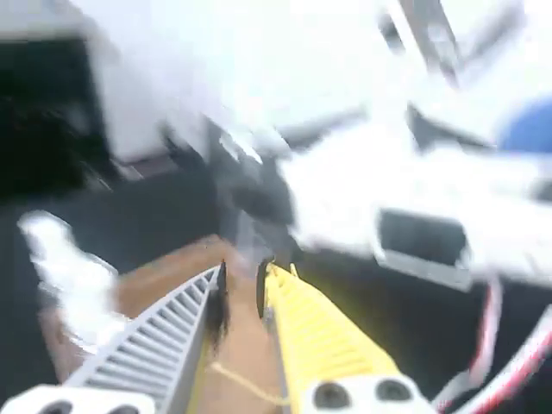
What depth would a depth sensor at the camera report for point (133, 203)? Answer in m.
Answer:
Estimated at 0.541m.
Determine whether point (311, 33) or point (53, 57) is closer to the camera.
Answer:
Point (311, 33) is closer to the camera.
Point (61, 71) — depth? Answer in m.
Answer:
Point (61, 71) sits about 1.473m away.
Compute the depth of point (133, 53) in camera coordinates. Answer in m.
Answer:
Its depth is about 1.512m.
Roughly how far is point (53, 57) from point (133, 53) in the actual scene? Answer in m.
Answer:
Straight line: 0.279m.
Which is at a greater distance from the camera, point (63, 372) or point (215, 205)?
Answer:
Point (215, 205) is further away.
